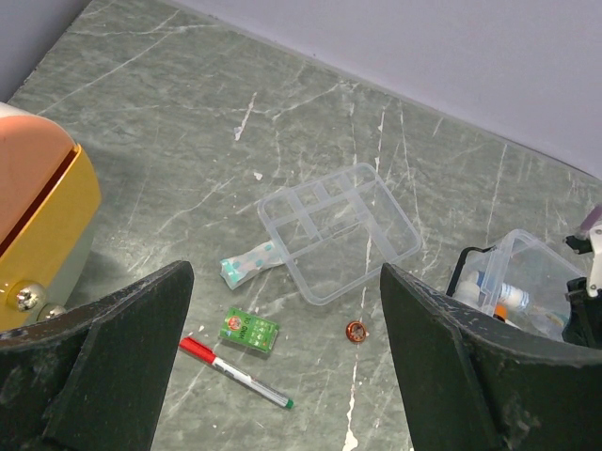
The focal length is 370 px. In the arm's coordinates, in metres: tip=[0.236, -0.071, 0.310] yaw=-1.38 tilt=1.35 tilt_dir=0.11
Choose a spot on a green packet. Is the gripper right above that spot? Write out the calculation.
Green packet: at (247, 329)
Spot straight below the gripper: (214, 360)
Offset right in the image ≈ 0.031 m
Offset up in the image ≈ 0.033 m
Image right, in the arm's axes = (cos(yaw), sin(yaw)) = (cos(-1.38), sin(-1.38)) = (0.190, -0.982)
Image up, in the arm's axes = (-sin(yaw), cos(yaw)) = (0.982, 0.190)
Move = offset right × image right + offset up × image up = 0.031 × (0.190, -0.982) + 0.033 × (0.982, 0.190) = (0.038, -0.024) m
Goal = tip + move = (0.236, -0.071) + (0.038, -0.024) = (0.274, -0.095) m
Distance to move = √(0.038² + (-0.024)²) = 0.045 m
Lined up (within 0.02 m)? 0.045 ≥ 0.02, so no
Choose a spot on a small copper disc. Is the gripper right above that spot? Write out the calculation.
Small copper disc: at (356, 331)
Spot straight below the gripper: (214, 360)
Offset right in the image ≈ 0.171 m
Offset up in the image ≈ 0.043 m
Image right, in the arm's axes = (cos(yaw), sin(yaw)) = (cos(-1.38), sin(-1.38)) = (0.190, -0.982)
Image up, in the arm's axes = (-sin(yaw), cos(yaw)) = (0.982, 0.190)
Move = offset right × image right + offset up × image up = 0.171 × (0.190, -0.982) + 0.043 × (0.982, 0.190) = (0.075, -0.160) m
Goal = tip + move = (0.236, -0.071) + (0.075, -0.160) = (0.311, -0.231) m
Distance to move = √(0.075² + (-0.160)²) = 0.177 m
Lined up (within 0.02 m)? 0.177 ≥ 0.02, so no
